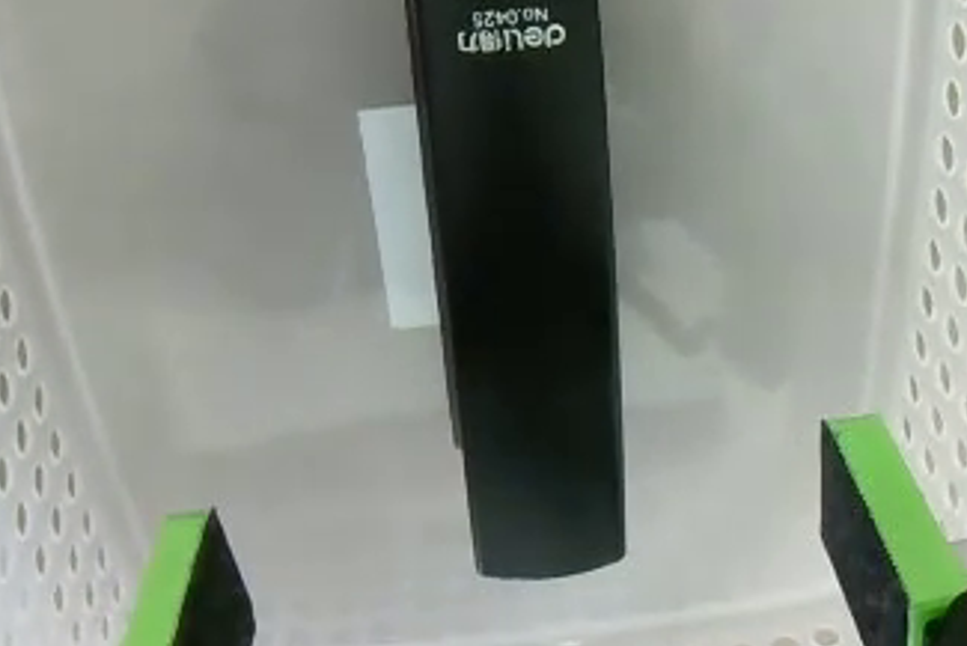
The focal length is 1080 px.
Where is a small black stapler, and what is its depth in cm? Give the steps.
Position in the image: (507, 236)
Edge pixels: (432, 242), (612, 225)
Size in the image = √((612 - 432)² + (242 - 225)²) = 181 px
True size ≈ 3.0 cm
Depth = focal length × true size / size in the image = 1080 × 3.0 / 181 = 17.9 cm
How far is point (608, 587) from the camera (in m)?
0.269
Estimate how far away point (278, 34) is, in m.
0.198
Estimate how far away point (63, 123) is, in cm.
19.9
